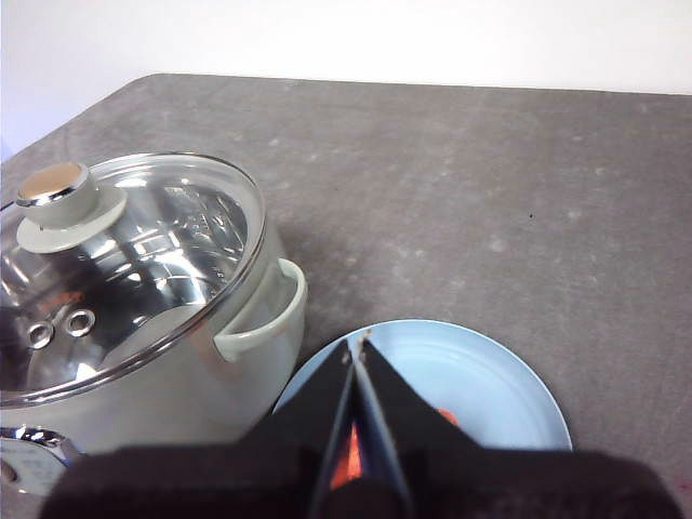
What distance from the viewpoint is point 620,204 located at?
489 millimetres

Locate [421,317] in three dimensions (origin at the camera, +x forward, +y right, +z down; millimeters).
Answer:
(426, 58, 52)

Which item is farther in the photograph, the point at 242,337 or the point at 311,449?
the point at 242,337

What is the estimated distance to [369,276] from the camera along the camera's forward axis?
0.473 metres

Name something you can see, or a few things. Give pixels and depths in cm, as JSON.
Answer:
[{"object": "plate", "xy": [487, 384], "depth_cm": 36.3}, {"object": "pumpkin", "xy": [344, 467], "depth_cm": 10.4}]

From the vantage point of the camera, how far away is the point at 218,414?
31.3 cm

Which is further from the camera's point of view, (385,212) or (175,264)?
(385,212)

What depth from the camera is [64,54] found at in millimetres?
1070

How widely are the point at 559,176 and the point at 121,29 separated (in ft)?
2.870

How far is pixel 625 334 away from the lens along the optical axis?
0.381m

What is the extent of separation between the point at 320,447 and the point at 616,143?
60.0 centimetres

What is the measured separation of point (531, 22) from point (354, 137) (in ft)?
0.910

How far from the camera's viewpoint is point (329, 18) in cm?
76.7

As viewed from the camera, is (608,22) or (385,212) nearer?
(385,212)

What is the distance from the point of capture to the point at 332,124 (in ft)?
2.335

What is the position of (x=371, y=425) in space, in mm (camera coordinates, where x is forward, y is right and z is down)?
(95, 3, 33)

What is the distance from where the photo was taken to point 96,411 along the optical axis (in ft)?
0.860

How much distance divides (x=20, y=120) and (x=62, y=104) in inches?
9.12
